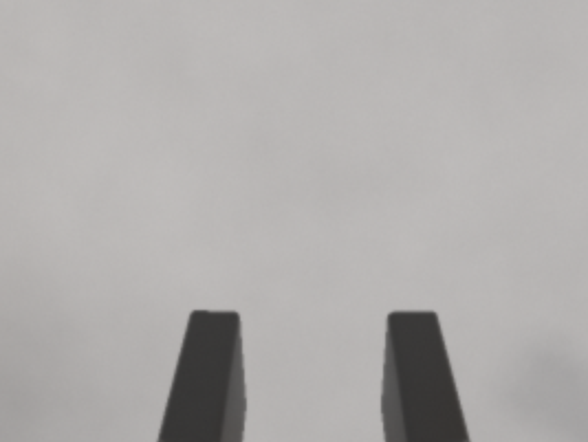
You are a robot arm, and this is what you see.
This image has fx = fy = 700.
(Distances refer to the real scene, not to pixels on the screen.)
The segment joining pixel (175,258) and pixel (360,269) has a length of 49 mm.
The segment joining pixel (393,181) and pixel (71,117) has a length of 84 mm.
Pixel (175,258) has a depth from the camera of 182 mm.
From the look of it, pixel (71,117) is 174 mm from the camera.
